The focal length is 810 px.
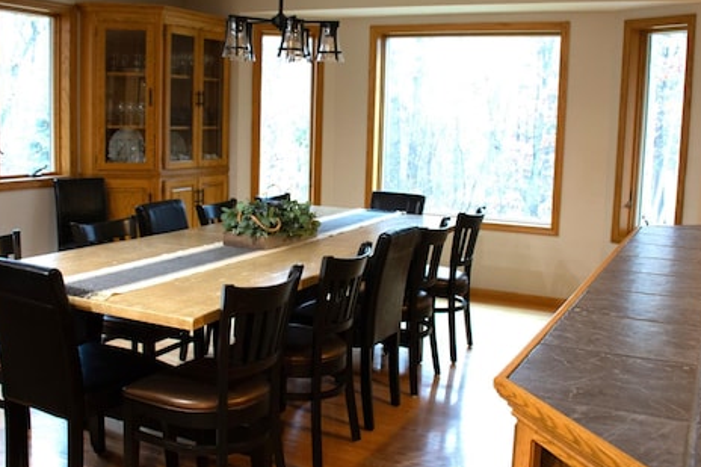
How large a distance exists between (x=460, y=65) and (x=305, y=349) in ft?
12.4

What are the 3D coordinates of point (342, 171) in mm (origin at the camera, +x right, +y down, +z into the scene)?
(-70, -515, 6707)

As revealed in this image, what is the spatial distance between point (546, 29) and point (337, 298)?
368 cm

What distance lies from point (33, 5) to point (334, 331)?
11.6 feet

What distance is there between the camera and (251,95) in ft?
22.3

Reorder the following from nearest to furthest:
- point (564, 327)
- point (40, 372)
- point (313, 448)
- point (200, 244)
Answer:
point (564, 327) → point (40, 372) → point (313, 448) → point (200, 244)

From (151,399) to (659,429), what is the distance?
6.17ft

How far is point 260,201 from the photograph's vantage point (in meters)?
4.01

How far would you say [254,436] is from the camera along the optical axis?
2.93 metres

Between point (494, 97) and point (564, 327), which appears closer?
point (564, 327)

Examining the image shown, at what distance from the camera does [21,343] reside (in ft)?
8.80

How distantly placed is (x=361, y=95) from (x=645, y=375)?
17.7 ft

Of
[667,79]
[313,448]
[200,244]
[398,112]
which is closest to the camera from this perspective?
[313,448]

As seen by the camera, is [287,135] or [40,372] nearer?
[40,372]

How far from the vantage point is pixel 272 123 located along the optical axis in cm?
687

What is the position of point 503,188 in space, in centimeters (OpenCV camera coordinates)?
(120, -36, 640)

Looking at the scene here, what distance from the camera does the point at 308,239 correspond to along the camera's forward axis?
13.4 feet

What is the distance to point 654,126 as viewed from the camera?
5737mm

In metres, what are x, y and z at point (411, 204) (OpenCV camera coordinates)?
(0.41, -0.19, 5.47)

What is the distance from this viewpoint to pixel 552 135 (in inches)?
242

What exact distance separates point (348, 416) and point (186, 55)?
3.52m

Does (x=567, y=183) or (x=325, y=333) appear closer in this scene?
(x=325, y=333)

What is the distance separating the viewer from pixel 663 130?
223 inches
